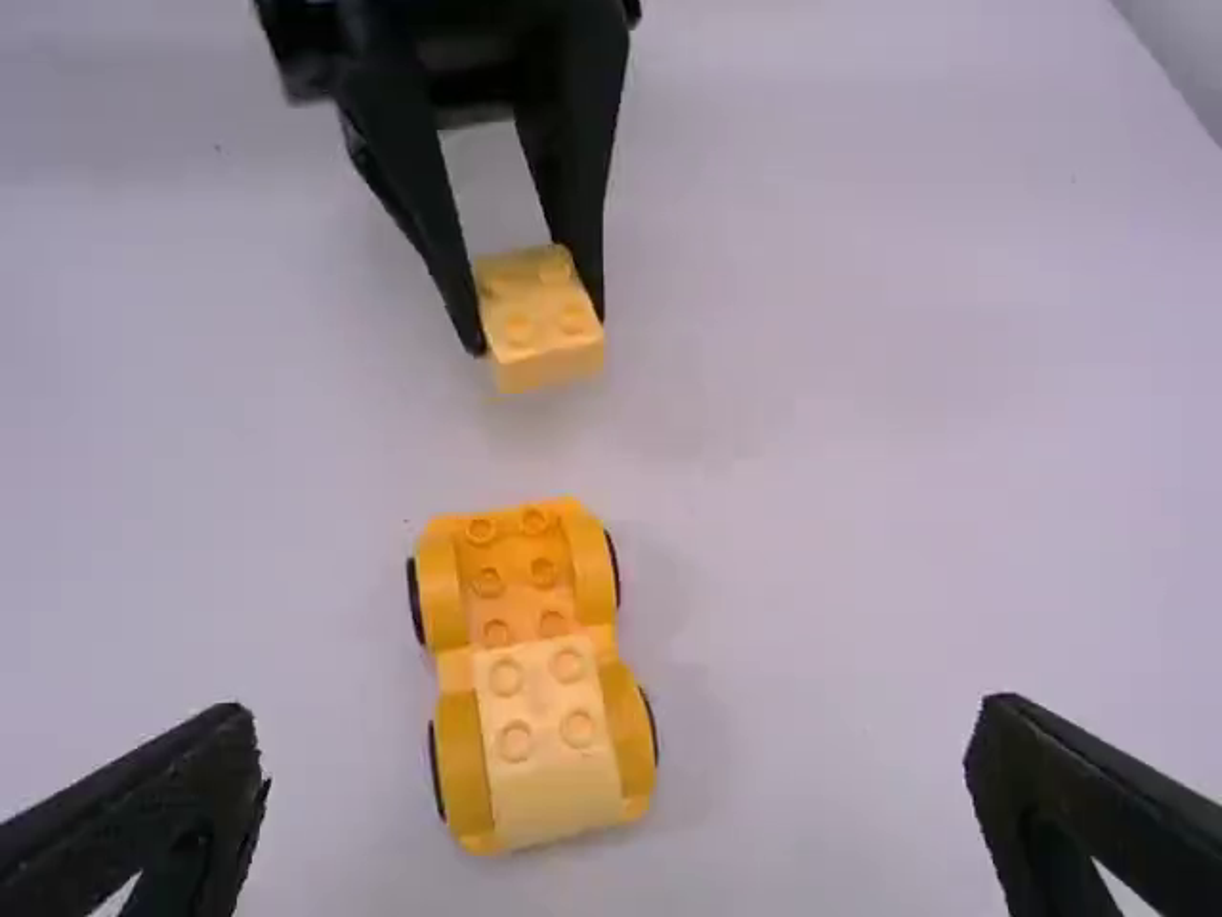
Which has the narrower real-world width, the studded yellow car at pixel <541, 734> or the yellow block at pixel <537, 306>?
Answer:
the yellow block
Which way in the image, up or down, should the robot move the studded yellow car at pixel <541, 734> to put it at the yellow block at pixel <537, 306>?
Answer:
up
